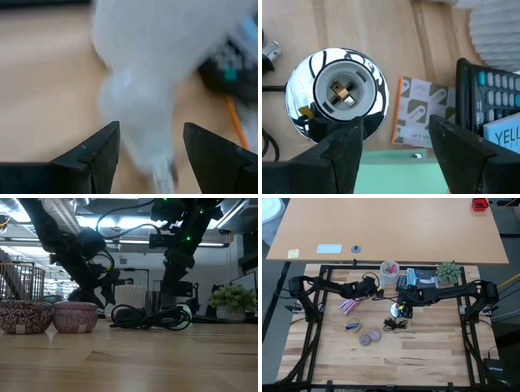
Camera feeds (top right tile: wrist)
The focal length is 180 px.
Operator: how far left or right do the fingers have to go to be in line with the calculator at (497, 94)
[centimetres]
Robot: right by 12.7 cm
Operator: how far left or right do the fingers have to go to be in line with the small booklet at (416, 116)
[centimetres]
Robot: right by 3.0 cm
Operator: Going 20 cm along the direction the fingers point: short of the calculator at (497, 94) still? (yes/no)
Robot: no
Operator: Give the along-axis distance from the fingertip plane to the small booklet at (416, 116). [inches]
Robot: 3.2 in
